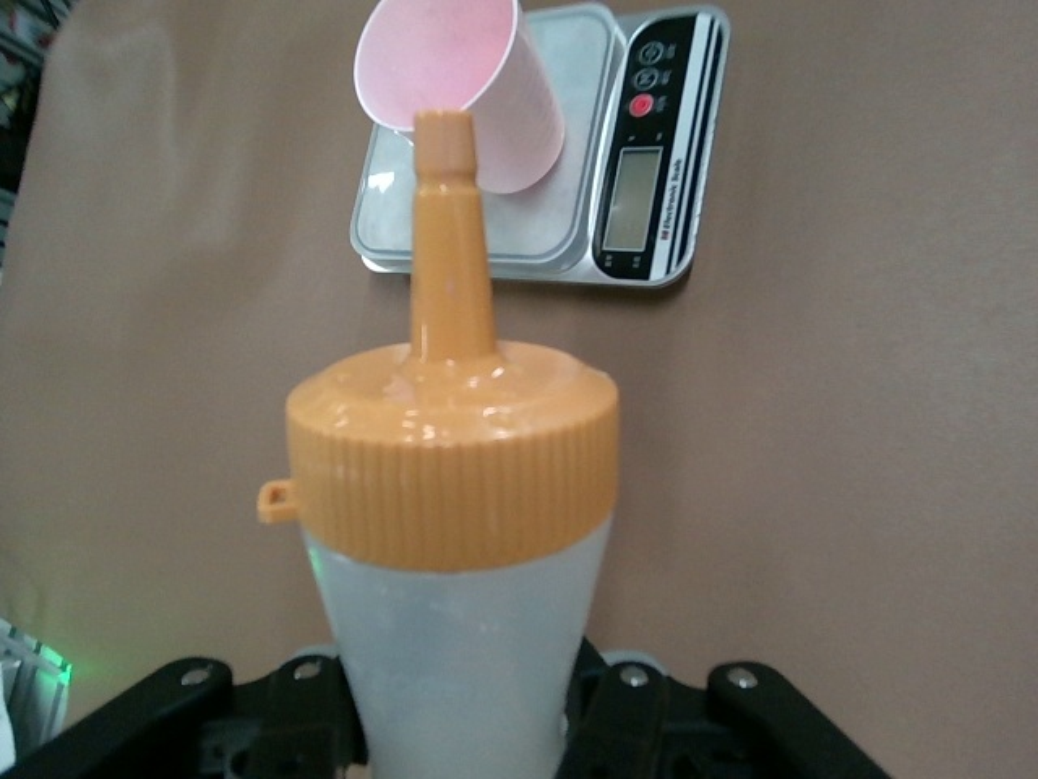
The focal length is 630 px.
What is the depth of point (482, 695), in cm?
9.5
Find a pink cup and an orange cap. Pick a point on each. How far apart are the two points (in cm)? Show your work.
Pink cup: pixel (427, 52), depth ~ 26.0 cm
Orange cap: pixel (451, 450), depth ~ 7.6 cm
Difference across the image ~ 15.2 cm
Depth difference = 26.0 - 7.6 = 18.4 cm
Total distance = sqrt(difference across the image**2 + depth difference**2) = sqrt(15.2**2 + 18.4**2) = 23.9 cm
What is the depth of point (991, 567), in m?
0.24
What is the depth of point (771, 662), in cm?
27.1
